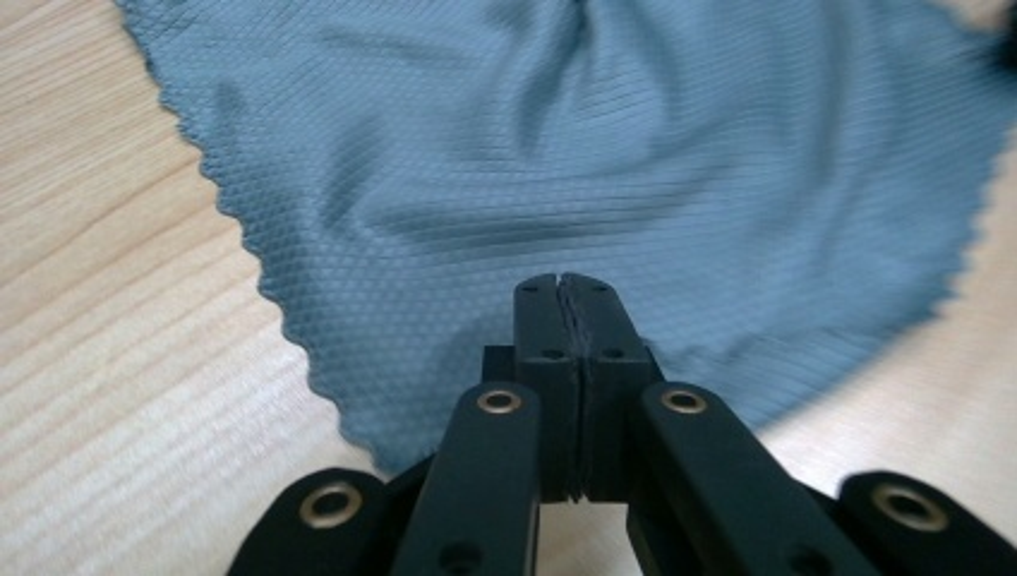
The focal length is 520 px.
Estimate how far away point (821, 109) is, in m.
0.16
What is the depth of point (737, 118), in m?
0.15
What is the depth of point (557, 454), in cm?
7.8
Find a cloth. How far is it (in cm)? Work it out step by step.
Location: (723, 154)
Endpoints: (245, 236), (972, 236)
Size in pixels = 972 - 245 = 727 px
Physical size ≈ 19.1 cm
Distance from the camera = focal length × physical size / size in pixels = 520 × 19.1 / 727 = 13.7 cm
